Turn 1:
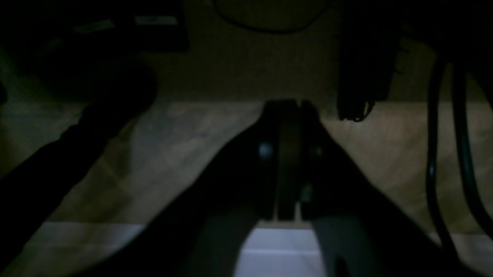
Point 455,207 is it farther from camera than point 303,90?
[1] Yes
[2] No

1

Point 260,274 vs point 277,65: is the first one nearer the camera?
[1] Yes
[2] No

2

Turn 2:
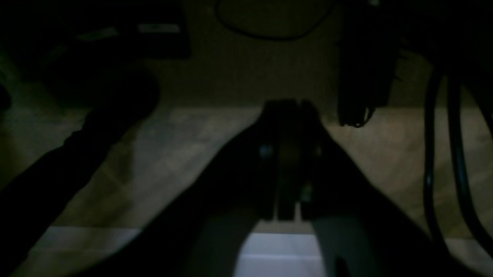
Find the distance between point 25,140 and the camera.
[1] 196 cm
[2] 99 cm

2

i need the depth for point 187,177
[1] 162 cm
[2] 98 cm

2

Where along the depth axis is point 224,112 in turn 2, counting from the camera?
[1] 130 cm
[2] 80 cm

2

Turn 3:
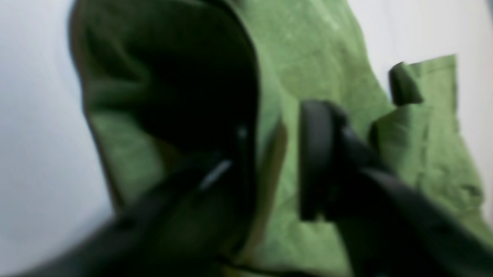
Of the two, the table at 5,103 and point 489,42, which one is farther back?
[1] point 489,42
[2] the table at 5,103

1

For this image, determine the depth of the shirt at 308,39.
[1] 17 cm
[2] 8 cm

1

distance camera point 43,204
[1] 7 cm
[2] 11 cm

2

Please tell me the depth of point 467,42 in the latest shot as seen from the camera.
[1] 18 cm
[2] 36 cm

2

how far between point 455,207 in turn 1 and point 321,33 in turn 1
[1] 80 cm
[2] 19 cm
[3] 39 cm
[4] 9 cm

1

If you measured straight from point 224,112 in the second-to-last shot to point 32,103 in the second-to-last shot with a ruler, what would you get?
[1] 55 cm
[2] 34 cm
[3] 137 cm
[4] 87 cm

1

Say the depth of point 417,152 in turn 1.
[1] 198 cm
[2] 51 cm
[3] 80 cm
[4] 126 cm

3

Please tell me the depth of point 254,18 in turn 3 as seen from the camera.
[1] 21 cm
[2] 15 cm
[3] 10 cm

2

